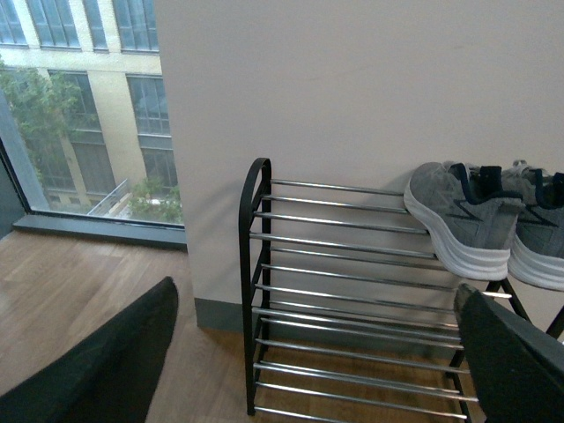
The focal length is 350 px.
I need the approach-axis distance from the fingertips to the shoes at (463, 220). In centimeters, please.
About 25.9 cm along the axis.

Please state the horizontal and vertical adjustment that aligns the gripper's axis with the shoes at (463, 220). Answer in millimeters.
Move the gripper 195 mm right and 131 mm down.

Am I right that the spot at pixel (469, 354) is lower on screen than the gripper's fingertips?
Yes.

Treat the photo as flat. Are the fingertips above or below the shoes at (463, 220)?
In the photo, the fingertips are below the shoes at (463, 220).

